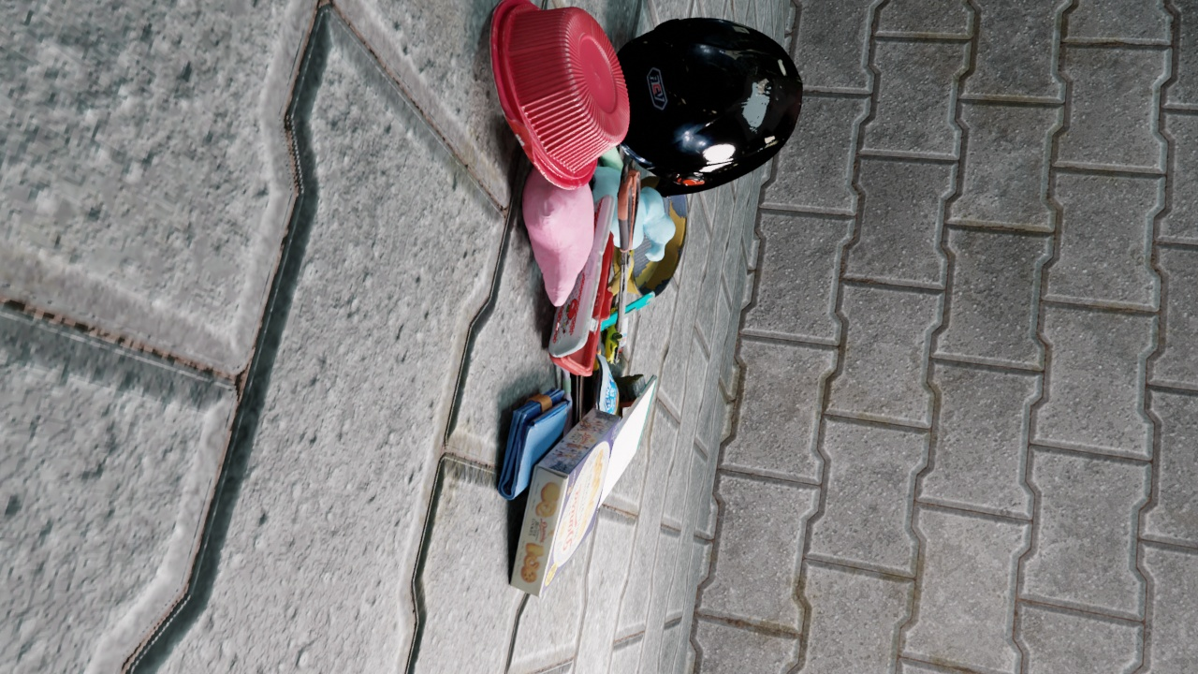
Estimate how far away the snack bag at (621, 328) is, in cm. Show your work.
Opposite edges: (621, 294), (619, 363)
Actual size parallel to the image plane ≈ 10.8 cm
Apparent size = √((621 - 619)² + (363 - 294)²) = 69 px
Focal length ≈ 860 px
Distance from the camera = focal length · actual size / apparent size = 860 · 10.8 / 69 = 134.6 cm
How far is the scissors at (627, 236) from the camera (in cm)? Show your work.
Opposite edges: (631, 161), (617, 330)
Actual size parallel to the image plane ≈ 22.0 cm
Apparent size = √((631 - 617)² + (330 - 161)²) = 170 px
Distance from the camera = focal length · actual size / apparent size = 860 · 22.0 / 170 = 111.3 cm
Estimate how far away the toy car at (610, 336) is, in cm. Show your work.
Opposite edges: (613, 310), (614, 362)
Actual size parallel to the image plane ≈ 7.7 cm
Apparent size = √((614 - 613)² + (362 - 310)²) = 52 px
Distance from the camera = focal length · actual size / apparent size = 860 · 7.7 / 52 = 127.3 cm
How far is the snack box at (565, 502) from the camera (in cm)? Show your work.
Opposite edges: (585, 415), (537, 594)
Actual size parallel to the image plane ≈ 23.3 cm
Apparent size = √((585 - 537)² + (594 - 415)²) = 185 px
Distance from the camera = focal length · actual size / apparent size = 860 · 23.3 / 185 = 108.3 cm
